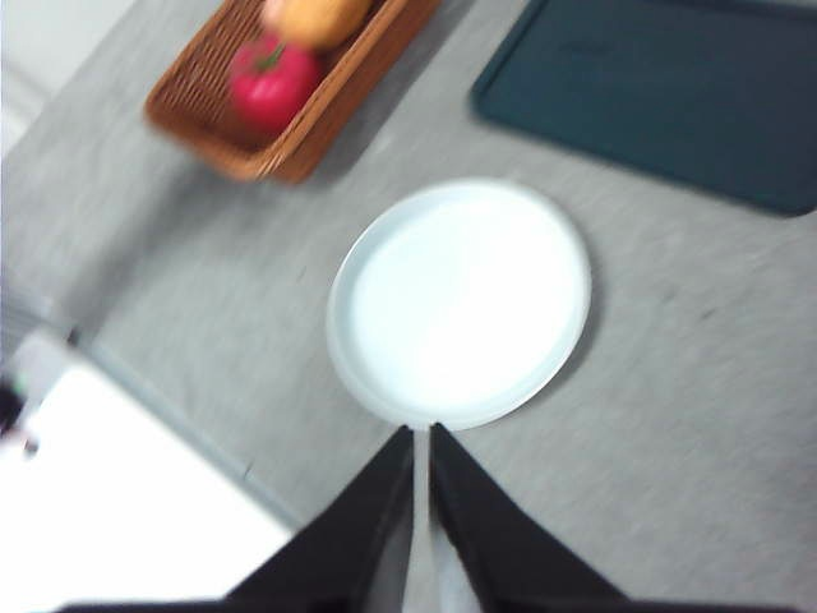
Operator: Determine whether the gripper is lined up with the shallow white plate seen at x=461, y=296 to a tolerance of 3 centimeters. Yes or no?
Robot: No
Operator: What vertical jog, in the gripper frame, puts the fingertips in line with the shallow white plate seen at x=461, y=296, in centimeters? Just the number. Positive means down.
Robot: 7.1
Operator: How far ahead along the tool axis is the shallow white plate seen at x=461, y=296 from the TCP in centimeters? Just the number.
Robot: 28.0
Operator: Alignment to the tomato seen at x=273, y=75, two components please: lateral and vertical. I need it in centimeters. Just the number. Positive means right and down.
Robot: (-11.9, -7.6)
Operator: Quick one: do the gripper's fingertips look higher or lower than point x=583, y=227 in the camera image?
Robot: Lower
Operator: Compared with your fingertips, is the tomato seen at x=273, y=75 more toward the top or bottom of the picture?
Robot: Top
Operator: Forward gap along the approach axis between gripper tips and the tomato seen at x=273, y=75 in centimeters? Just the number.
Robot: 40.8
